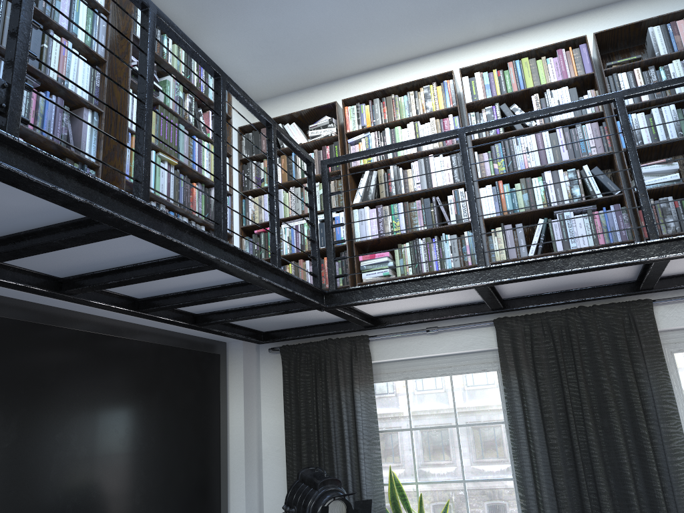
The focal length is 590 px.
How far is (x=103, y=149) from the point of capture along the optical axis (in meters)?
3.00

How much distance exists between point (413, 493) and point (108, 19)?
3415mm

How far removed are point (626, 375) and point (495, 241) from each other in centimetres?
109

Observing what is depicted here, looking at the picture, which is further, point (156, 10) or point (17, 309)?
point (17, 309)

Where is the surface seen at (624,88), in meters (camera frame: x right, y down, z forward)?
(1.82, -0.93, 3.80)

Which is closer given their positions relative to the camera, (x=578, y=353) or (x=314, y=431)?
(x=578, y=353)

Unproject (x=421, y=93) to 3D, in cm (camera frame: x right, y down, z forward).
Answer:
(58, -101, 429)

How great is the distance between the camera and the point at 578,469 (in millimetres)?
3411

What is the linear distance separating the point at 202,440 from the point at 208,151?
72.7 inches

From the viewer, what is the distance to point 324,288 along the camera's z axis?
4121 mm

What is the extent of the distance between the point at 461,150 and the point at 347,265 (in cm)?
123

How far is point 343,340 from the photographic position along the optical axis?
4.17 m

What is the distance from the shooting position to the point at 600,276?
344 centimetres

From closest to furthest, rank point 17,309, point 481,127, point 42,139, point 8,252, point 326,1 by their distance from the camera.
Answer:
1. point 8,252
2. point 42,139
3. point 17,309
4. point 481,127
5. point 326,1

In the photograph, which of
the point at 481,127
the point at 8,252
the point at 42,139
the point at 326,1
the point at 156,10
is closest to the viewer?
the point at 8,252

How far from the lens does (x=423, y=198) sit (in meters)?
4.19

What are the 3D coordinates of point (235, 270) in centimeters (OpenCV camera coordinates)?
(-45, 16, 249)

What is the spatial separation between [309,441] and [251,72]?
2.85 meters

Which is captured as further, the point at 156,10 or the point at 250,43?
the point at 250,43

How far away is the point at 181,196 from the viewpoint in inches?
133

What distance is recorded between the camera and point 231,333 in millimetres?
3991

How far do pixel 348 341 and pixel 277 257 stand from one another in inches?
57.3

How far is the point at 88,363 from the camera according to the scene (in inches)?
119
